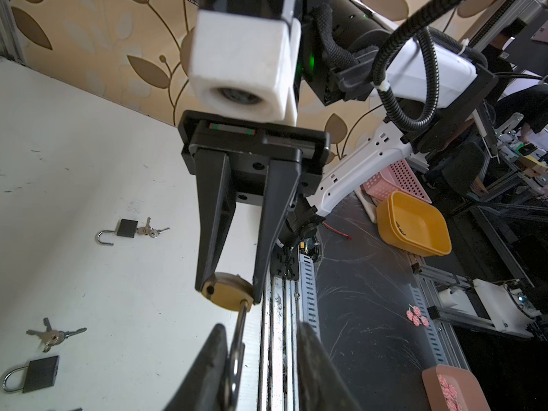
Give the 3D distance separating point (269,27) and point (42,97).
717 mm.
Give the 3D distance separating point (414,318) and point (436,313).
80 mm.
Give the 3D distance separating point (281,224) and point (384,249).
696 mm.
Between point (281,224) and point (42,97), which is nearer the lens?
Point (281,224).
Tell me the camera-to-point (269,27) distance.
67 mm.
